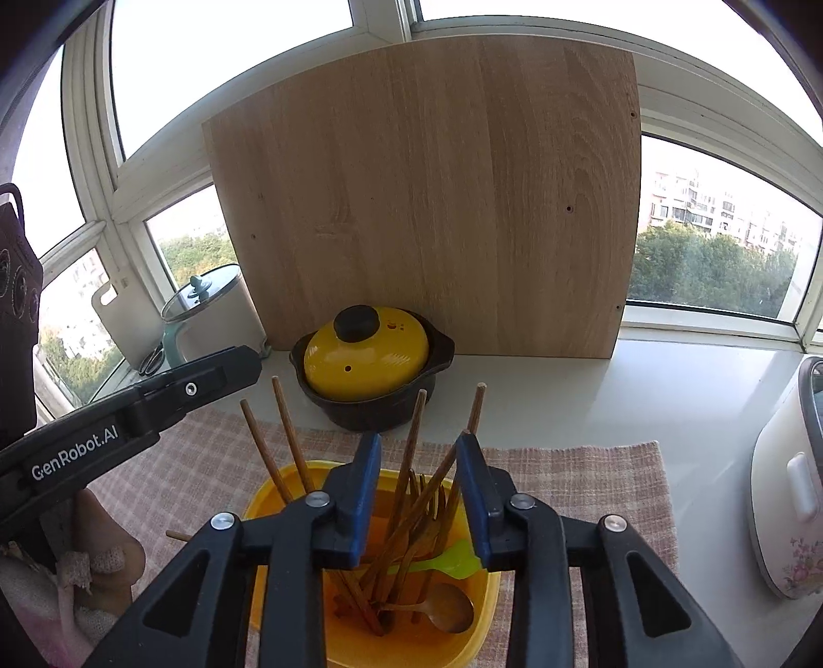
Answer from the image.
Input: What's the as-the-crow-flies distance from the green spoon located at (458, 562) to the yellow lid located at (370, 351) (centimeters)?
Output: My estimate is 22.4cm.
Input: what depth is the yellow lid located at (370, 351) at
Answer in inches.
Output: Its depth is about 12.8in.
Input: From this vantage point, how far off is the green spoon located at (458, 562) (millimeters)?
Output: Around 151mm.
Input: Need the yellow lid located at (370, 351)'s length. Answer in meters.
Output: I make the yellow lid located at (370, 351) about 0.143m.
